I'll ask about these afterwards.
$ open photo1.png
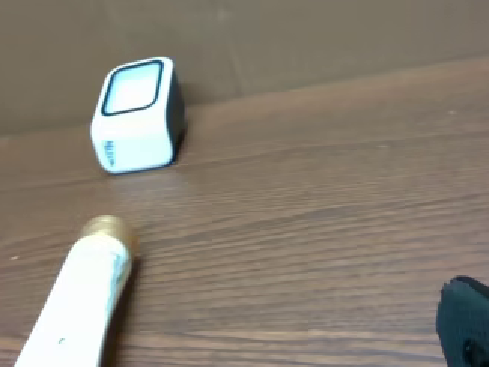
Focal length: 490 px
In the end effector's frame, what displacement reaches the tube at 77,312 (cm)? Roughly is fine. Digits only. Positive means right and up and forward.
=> -9, -18, 17
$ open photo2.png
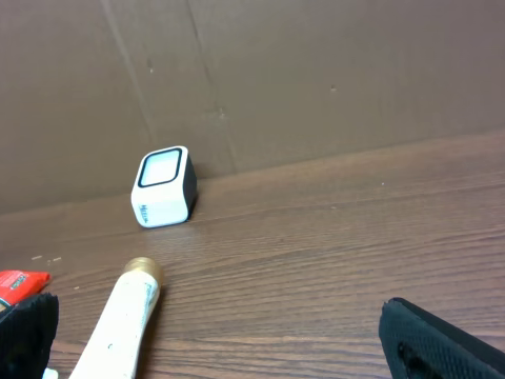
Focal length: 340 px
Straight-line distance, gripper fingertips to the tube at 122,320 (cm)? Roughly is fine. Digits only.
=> 26
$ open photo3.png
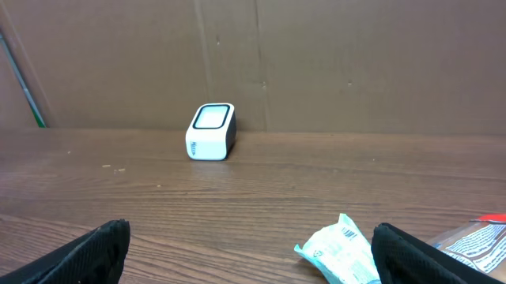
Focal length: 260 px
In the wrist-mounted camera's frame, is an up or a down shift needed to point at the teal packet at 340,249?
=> down
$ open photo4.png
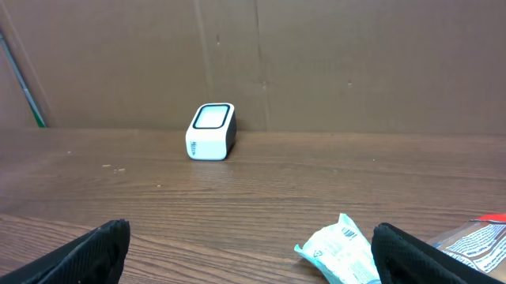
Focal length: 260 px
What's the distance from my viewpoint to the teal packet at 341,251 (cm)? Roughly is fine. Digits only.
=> 27
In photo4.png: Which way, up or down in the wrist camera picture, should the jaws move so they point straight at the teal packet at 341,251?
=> down
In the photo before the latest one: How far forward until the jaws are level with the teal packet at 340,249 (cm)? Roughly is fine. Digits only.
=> 13
